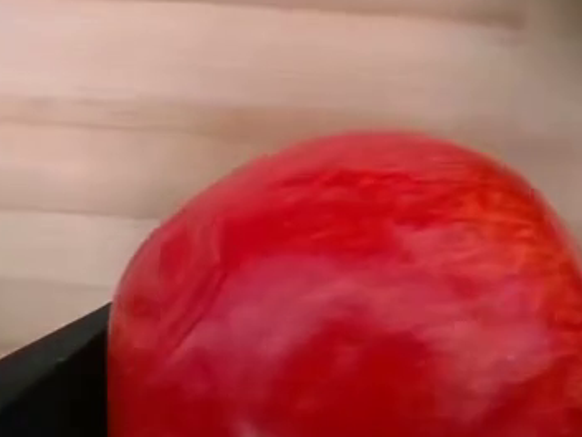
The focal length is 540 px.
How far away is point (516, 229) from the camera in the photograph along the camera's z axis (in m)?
0.068

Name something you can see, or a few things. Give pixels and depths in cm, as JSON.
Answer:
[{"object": "red apple", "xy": [367, 340], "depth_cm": 6.1}]

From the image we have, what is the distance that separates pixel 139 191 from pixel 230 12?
48mm

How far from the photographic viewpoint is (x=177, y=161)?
0.431 ft

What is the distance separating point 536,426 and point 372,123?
80 millimetres

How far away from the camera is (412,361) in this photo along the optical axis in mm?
60

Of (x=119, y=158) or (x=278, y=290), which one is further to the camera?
(x=119, y=158)

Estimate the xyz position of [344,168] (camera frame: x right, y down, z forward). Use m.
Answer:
(0.007, -0.007, 0.072)

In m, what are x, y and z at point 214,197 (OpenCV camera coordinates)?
(-0.011, -0.003, 0.074)

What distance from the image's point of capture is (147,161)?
13.2cm

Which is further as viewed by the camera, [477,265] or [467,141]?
[467,141]

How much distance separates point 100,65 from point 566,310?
113 millimetres

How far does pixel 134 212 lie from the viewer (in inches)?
5.30

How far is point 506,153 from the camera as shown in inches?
4.87

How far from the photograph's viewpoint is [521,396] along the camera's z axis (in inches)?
2.36

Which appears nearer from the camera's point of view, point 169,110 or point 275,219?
point 275,219

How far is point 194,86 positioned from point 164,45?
0.012 metres

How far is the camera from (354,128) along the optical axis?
0.126 meters
